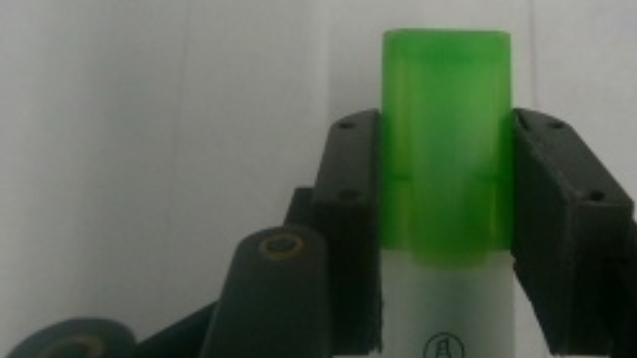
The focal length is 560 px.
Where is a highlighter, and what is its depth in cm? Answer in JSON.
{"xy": [447, 294], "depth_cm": 8.9}
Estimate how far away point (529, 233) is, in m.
0.09
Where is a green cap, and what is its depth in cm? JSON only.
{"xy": [444, 65], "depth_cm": 9.3}
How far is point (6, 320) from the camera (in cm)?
12.7
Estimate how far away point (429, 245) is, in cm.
9.0
